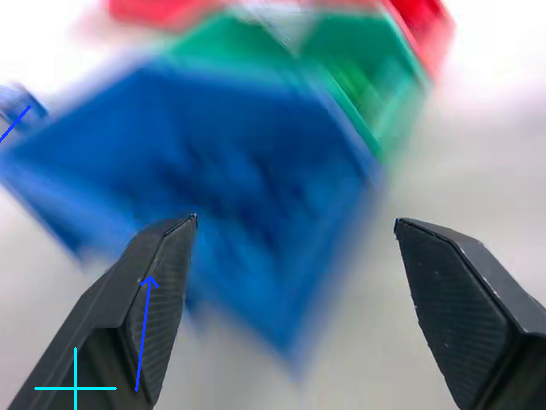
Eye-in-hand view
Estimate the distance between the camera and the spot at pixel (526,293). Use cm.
6.2
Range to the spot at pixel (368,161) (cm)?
19.4
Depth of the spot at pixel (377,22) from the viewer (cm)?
26.7
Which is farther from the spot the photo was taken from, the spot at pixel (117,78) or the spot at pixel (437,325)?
spot at pixel (117,78)
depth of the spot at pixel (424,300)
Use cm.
8.4
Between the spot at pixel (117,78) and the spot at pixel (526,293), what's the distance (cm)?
26.0
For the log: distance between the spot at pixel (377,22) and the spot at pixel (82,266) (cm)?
29.0
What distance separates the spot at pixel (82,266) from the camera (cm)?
23.4
